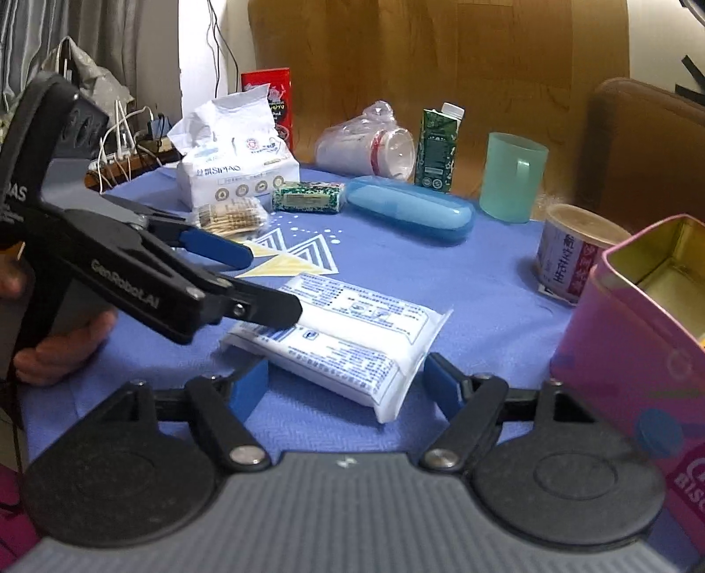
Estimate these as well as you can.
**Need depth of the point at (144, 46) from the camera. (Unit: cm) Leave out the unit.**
68.3

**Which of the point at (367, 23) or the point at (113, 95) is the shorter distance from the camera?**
point at (367, 23)

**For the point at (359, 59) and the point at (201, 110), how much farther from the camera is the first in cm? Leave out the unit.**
16.8

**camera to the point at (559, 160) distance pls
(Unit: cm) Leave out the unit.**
36.4

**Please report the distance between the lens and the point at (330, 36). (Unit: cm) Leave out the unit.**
49.4

